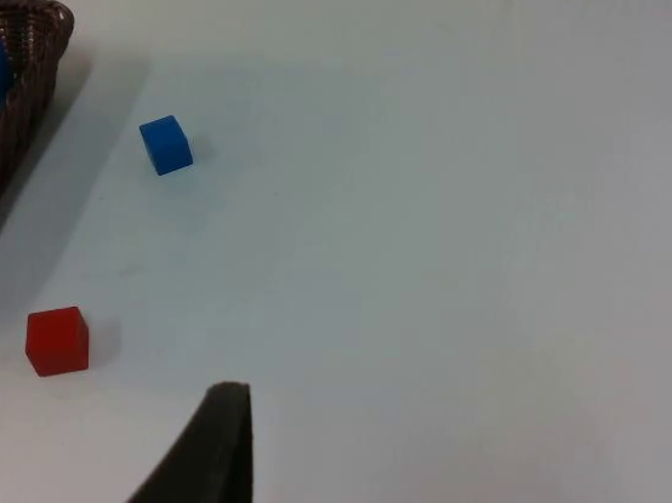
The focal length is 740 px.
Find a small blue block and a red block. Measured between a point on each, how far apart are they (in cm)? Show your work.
Small blue block: pixel (165, 144), depth ≈ 53.5 cm
Red block: pixel (57, 341), depth ≈ 42.5 cm
Offset across the image ≈ 13.4 cm
Depth offset = 53.5 - 42.5 = 11.0 cm
Total distance = sqrt(offset across the image^2 + depth offset^2) = sqrt(13.4^2 + 11.0^2) = 17.3 cm
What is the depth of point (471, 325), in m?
0.448
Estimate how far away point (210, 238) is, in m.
0.508
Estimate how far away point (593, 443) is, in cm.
39.5
